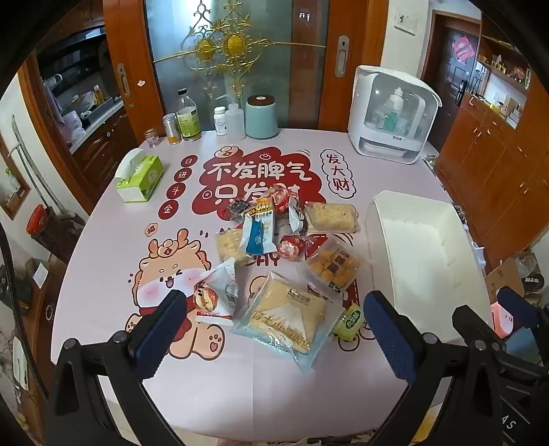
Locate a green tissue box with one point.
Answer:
[141, 178]

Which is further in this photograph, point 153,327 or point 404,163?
point 404,163

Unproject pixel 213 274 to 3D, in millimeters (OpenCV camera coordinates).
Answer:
(-93, 67, 319)

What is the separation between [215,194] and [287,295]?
0.312m

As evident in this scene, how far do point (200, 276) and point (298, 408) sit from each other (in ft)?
0.976

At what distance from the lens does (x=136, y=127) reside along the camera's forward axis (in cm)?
68.7

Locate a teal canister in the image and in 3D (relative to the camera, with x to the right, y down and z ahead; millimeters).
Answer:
(263, 116), at (-31, -364, 591)

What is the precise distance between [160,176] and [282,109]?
19.65 inches

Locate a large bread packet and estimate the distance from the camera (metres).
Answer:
[291, 315], 0.311 metres

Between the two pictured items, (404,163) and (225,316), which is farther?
(404,163)

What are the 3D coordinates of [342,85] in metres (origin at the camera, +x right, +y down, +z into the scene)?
(0.242, -0.509, 0.575)

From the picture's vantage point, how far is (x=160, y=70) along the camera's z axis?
1.672 ft

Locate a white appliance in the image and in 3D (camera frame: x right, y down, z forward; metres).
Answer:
(391,113), at (0.363, -0.364, 0.496)

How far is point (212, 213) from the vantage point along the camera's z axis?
0.473 meters

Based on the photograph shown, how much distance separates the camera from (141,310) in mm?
335

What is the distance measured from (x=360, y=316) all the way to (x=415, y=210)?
0.288 meters

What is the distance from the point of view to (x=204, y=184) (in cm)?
53.0

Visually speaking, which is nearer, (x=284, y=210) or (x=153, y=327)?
(x=153, y=327)

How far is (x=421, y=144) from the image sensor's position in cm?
52.0

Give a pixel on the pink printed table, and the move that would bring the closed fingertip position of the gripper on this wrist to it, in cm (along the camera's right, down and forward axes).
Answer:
[103, 240], offset (-44.9, -1.3, 29.5)

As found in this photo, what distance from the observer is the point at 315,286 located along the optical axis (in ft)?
1.131

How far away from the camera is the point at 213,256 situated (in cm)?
40.7

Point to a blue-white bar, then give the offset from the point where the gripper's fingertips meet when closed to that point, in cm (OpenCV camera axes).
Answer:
(257, 234), offset (-2.8, -3.1, 25.6)
